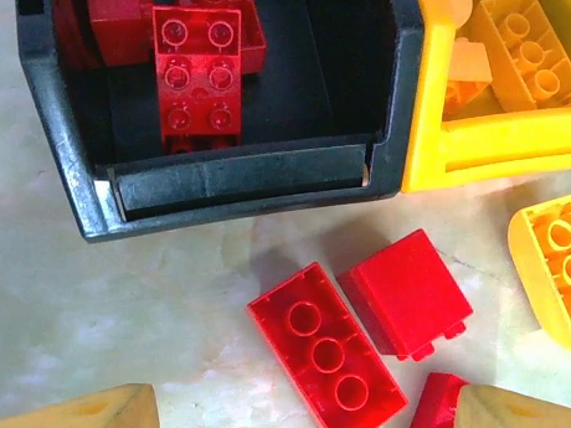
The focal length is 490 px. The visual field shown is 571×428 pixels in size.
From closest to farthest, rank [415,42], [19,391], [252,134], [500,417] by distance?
[500,417]
[415,42]
[19,391]
[252,134]

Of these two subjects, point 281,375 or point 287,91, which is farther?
point 287,91

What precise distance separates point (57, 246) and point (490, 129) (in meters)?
0.178

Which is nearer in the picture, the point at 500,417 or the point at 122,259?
the point at 500,417

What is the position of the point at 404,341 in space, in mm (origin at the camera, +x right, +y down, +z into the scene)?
(43, 47, 175)

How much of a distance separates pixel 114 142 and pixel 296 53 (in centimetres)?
9.4

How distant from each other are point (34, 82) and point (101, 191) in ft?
0.128

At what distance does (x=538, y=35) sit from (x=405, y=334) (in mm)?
167

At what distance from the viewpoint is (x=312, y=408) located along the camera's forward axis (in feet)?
0.564

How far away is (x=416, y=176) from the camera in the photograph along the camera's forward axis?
0.617 ft

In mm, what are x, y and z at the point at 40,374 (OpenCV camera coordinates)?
(-92, 60, 183)

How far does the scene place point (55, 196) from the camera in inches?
7.96

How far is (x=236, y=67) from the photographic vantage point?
0.186m

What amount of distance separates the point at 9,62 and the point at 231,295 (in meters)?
0.140

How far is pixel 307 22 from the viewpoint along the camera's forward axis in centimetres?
24.0

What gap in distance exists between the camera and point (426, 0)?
0.159m

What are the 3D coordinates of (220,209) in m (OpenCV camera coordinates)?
(-0.023, -0.002, 0.178)

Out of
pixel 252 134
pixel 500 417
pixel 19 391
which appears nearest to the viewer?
pixel 500 417

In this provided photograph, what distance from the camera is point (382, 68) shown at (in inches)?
6.69

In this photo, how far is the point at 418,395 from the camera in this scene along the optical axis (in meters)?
0.202

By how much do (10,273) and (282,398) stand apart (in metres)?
0.117

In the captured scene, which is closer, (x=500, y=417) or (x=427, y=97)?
(x=500, y=417)

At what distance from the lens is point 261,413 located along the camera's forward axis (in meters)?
0.191
